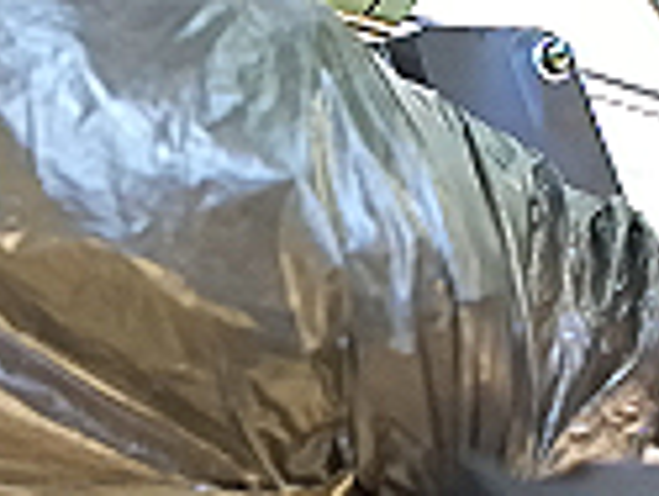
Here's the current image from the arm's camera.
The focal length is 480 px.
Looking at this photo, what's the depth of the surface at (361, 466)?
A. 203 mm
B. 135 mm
B. 135 mm
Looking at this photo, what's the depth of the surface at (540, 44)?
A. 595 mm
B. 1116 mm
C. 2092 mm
A. 595 mm
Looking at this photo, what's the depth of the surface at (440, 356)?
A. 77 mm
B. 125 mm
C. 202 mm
B. 125 mm
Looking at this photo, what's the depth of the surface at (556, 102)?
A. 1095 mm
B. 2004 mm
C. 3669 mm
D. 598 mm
D. 598 mm
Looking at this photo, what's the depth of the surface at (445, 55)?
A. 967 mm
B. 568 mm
B. 568 mm
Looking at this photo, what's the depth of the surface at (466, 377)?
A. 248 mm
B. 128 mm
B. 128 mm
